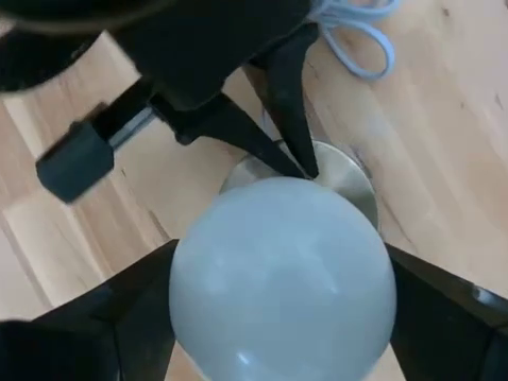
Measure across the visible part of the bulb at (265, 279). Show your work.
Physical size ~ 5.4 cm
Edge pixels: (170, 279), (393, 279)
Apparent size = 393 - 170 = 223 px
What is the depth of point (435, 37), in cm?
20.0
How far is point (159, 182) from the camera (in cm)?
23.2
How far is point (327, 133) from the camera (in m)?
0.21
